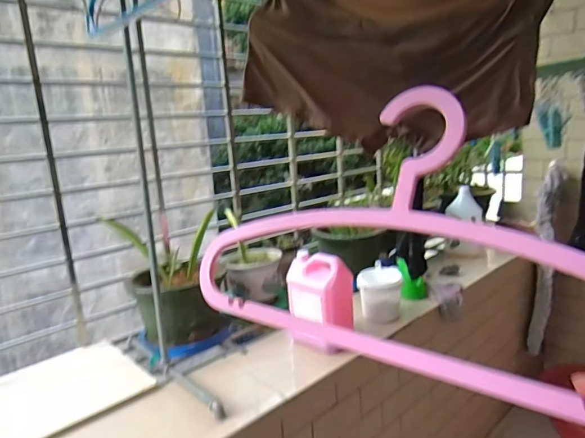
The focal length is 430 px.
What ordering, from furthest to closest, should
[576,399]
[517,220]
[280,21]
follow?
[517,220]
[280,21]
[576,399]

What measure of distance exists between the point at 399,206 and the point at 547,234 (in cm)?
212.9

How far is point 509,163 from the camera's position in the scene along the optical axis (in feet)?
7.528

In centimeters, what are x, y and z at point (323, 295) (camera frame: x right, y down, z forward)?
(8.6, 21.5, 120.1)

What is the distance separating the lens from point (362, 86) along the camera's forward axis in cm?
56.9

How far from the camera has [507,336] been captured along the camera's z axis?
2250 millimetres

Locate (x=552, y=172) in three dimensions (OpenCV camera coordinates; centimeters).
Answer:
(123.4, -22.1, 203.6)

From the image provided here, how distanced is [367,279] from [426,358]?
113.9cm

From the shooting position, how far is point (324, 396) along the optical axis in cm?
117.4

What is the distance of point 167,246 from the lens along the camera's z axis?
1.538 m

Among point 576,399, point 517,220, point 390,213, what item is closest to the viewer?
point 576,399

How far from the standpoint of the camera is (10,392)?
116.8 cm

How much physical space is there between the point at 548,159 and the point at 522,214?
0.995 ft

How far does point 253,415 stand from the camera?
1013mm

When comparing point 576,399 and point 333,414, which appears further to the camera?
point 333,414

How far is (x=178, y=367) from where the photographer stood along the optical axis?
3.852 feet

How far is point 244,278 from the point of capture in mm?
1541

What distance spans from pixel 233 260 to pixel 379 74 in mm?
1137

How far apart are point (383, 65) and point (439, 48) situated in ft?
0.229

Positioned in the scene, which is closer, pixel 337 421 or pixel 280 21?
pixel 280 21

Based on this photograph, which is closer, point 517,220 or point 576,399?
point 576,399

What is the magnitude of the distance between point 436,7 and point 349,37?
4.31 inches

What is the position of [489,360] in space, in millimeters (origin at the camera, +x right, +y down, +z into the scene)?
(1034, 745, 2247)
